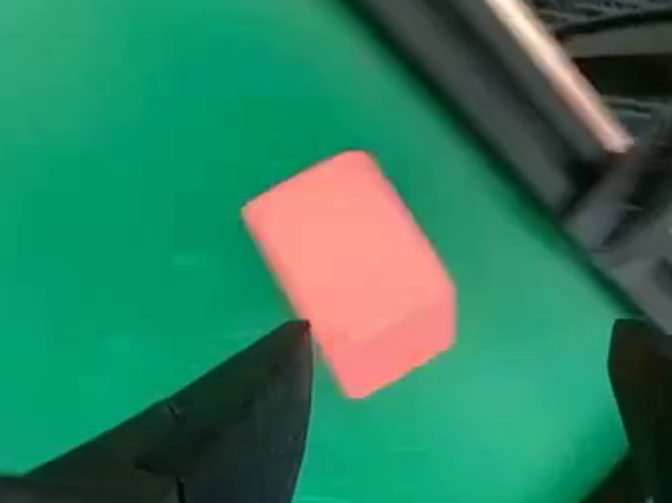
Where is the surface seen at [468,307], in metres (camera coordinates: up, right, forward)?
(-0.014, 0.034, 0.161)

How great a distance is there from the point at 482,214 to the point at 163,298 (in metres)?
0.08

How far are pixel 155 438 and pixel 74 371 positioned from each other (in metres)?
0.09

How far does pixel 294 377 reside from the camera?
91 millimetres

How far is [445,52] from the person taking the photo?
0.430ft

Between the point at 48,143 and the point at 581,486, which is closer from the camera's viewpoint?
the point at 48,143

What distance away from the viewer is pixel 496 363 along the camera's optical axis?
0.549 ft

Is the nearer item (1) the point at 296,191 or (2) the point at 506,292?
(1) the point at 296,191

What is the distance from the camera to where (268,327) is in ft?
0.50

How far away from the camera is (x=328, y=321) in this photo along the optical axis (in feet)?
0.43

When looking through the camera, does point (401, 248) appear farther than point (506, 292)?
No

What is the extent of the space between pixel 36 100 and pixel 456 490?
14.0 centimetres

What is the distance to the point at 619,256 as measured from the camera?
0.14 meters

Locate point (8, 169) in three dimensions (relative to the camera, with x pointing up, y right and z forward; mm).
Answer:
(17, -65, 134)

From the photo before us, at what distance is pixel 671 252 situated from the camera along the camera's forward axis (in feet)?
0.47

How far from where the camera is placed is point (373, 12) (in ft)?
0.43

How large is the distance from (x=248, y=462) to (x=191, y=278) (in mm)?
77
